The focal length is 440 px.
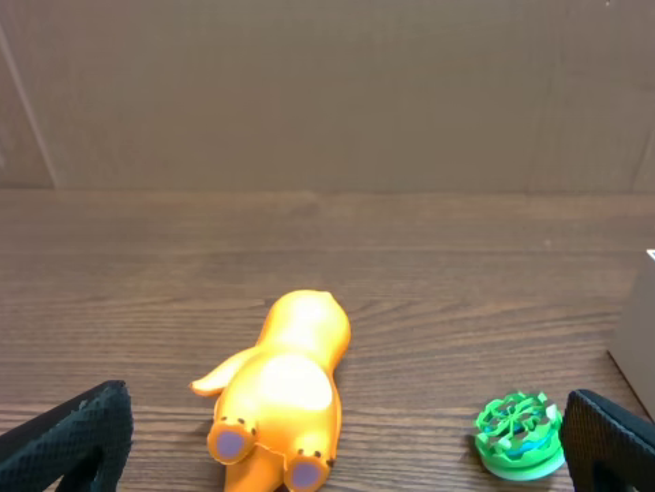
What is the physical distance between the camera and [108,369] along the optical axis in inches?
13.30

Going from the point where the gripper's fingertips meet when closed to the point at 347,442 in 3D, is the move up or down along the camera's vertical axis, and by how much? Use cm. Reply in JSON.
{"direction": "down", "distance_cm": 8.9}

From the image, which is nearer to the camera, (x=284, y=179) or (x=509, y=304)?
(x=509, y=304)

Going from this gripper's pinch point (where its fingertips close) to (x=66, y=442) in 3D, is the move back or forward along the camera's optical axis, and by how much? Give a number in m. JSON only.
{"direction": "back", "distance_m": 0.019}

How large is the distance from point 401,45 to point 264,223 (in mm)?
266

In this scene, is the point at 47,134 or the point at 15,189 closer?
the point at 47,134

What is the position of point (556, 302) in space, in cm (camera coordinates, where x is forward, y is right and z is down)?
(39.1, 20.8, 5.2)

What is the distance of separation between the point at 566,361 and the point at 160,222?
0.46m

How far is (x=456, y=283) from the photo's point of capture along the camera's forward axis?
421 millimetres

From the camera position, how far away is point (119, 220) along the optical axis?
1.828 feet

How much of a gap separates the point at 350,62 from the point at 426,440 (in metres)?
0.43

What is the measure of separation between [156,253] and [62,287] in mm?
92

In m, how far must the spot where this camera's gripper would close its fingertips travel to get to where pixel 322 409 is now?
0.14

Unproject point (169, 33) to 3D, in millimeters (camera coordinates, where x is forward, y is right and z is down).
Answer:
(531, -185, -250)

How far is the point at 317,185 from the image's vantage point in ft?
2.01

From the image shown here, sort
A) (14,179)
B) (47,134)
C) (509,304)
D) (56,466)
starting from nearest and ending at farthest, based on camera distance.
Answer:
(56,466) < (509,304) < (47,134) < (14,179)

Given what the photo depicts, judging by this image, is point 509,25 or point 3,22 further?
point 3,22

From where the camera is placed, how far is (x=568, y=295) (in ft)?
1.31

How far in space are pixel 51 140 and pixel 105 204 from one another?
4.67 inches

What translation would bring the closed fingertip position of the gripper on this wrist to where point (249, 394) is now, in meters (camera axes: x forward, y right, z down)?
(0.127, -0.043, 0.040)

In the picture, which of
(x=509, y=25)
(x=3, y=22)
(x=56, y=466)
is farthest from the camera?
(x=3, y=22)

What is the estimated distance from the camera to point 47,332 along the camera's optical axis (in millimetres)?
376

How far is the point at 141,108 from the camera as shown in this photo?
0.58m

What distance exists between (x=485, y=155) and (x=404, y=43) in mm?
178

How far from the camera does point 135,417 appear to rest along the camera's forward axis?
29.9 centimetres

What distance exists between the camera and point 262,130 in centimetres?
58.0

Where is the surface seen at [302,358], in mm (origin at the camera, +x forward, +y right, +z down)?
(250, -14, 63)
